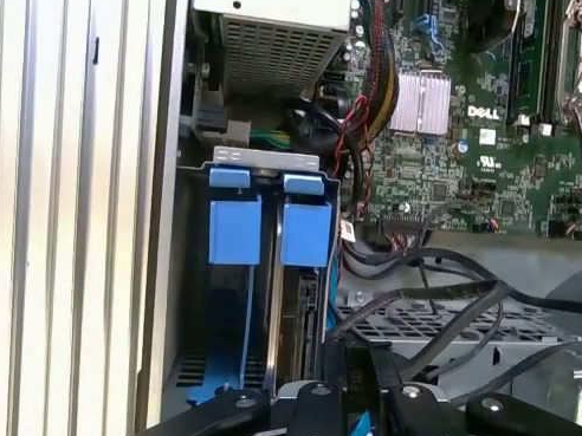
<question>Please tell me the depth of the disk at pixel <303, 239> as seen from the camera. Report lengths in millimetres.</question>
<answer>197 millimetres</answer>
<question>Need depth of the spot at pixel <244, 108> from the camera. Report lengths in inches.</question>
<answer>13 inches</answer>
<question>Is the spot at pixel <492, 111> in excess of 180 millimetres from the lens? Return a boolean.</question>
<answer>true</answer>
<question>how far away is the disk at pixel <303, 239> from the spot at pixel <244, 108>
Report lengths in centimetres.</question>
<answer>16 centimetres</answer>
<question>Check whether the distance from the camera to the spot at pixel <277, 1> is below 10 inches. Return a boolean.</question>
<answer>true</answer>
